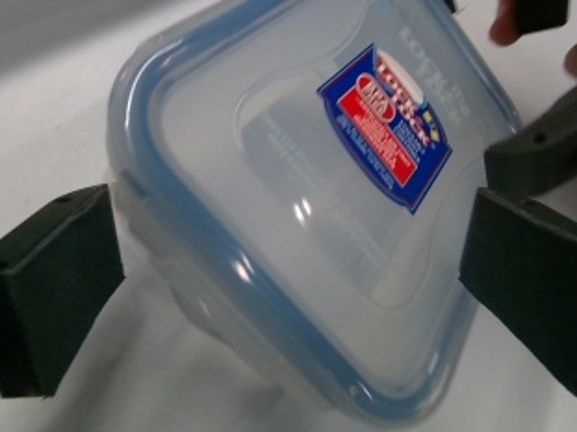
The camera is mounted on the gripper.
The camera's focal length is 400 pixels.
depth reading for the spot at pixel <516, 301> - 8.5 cm
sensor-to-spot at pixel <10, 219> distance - 11.6 cm
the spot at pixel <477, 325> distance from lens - 15.6 cm
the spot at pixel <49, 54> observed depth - 15.0 cm
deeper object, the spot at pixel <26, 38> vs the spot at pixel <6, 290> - the spot at pixel <26, 38>
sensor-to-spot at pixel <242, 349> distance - 11.5 cm
